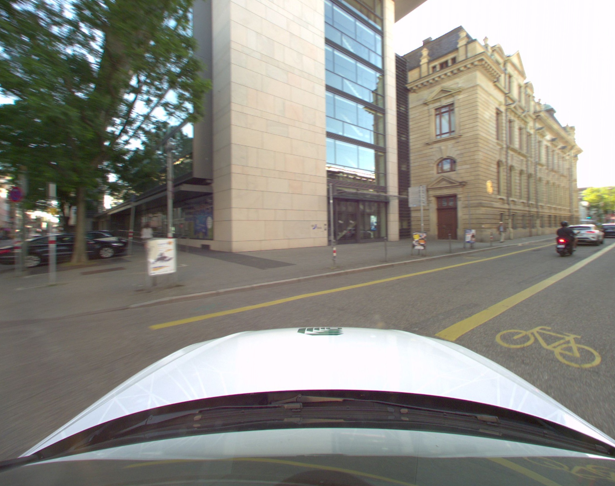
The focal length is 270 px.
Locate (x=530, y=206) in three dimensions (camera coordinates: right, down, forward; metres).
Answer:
(25.26, -4.12, 29.89)

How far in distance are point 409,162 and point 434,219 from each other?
6.08 m

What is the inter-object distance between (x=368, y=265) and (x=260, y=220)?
7.52 metres

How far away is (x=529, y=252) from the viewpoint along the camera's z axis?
47.3 feet

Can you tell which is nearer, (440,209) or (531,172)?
(440,209)

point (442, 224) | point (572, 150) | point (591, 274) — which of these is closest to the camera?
point (591, 274)

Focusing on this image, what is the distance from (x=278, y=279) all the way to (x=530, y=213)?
34495mm

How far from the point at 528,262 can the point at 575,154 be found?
177ft

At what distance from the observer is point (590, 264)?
32.1ft

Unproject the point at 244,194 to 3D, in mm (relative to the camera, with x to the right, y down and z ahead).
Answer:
(-3459, -2646, 15001)

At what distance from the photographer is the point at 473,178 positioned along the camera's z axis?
22132 millimetres

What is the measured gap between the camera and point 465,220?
74.8 feet

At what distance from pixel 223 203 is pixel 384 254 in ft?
30.0

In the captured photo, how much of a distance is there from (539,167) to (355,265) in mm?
36804

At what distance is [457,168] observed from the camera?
75.8ft

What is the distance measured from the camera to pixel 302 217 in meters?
17.4

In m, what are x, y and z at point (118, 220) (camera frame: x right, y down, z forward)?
(-25.42, -3.05, 37.48)

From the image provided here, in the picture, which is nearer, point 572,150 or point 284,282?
point 284,282

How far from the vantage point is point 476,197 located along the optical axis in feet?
72.5

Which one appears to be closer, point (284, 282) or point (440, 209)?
point (284, 282)

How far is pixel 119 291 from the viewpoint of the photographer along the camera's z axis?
6840 mm

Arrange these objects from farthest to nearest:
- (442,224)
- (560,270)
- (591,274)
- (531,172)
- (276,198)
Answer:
(531,172) > (442,224) > (276,198) > (560,270) > (591,274)

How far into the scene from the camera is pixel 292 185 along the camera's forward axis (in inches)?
664
